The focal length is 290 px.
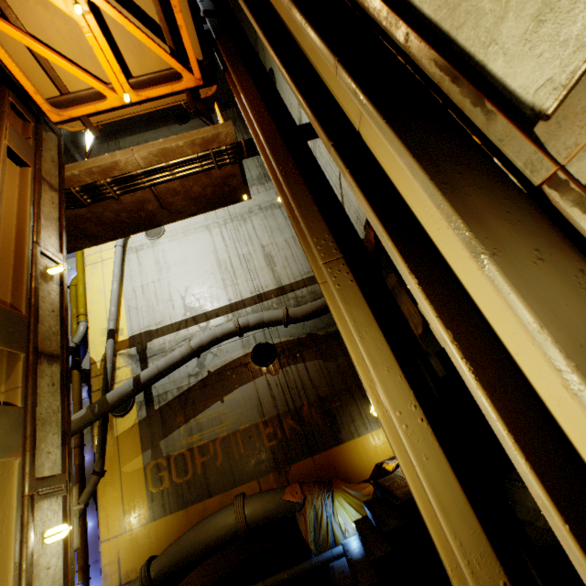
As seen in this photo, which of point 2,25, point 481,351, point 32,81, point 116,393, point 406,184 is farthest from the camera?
point 116,393

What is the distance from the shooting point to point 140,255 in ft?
38.0

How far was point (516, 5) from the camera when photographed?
79cm

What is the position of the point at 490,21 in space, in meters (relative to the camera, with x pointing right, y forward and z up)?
(0.58, 0.86, 0.80)

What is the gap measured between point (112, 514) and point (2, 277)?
7885 mm

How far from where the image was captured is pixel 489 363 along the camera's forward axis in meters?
1.15

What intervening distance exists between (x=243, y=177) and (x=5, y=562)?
6.76 m

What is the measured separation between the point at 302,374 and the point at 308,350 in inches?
32.2

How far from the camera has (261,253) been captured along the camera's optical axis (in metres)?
11.4

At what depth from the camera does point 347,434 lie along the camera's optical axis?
857 centimetres

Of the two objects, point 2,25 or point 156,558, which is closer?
point 2,25

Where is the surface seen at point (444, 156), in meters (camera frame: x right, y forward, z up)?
(0.53, 1.03, 0.48)

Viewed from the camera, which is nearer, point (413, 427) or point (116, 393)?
point (413, 427)

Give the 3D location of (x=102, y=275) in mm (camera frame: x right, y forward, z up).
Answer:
(-7330, 11250, 686)

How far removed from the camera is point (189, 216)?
7.35 meters

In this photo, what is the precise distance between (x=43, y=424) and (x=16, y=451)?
1.68ft

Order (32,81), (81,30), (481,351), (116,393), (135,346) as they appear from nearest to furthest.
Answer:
(481,351) < (81,30) < (32,81) < (116,393) < (135,346)

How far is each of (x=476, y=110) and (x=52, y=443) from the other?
452 cm

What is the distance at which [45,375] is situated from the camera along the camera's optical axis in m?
3.42

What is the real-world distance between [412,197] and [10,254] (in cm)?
465

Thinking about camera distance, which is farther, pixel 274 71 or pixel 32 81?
pixel 274 71

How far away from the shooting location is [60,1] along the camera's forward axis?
360cm

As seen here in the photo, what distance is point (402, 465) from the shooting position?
254cm
